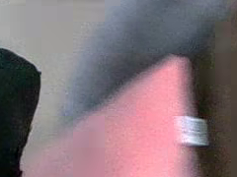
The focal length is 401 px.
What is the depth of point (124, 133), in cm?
36.9
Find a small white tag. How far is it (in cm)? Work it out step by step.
Position in the image: (192, 131)
Opposite edges: (192, 116), (195, 147)
Span in the image = √((195 − 192)² + (147 − 116)²) = 31 px
True span ≈ 2.9 cm
Distance = focal length × true span ÷ span in the image = 401 × 2.9 ÷ 31 = 37.5 cm
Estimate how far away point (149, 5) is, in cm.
43.3
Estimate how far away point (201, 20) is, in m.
0.453
